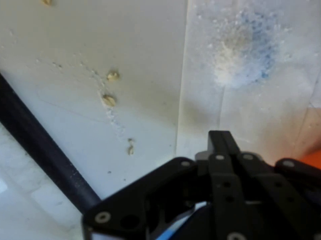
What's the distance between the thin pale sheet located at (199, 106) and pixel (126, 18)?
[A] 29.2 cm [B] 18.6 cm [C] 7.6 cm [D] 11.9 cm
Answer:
[C] 7.6 cm
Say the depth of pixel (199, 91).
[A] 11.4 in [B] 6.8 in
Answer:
[B] 6.8 in
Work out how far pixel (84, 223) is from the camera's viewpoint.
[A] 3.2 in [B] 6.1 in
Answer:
[A] 3.2 in
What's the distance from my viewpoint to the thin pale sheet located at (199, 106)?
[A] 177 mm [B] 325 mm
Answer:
[A] 177 mm
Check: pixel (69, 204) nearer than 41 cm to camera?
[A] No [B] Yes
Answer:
[B] Yes
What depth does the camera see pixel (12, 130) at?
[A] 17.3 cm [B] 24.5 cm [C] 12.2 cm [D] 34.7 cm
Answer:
[A] 17.3 cm
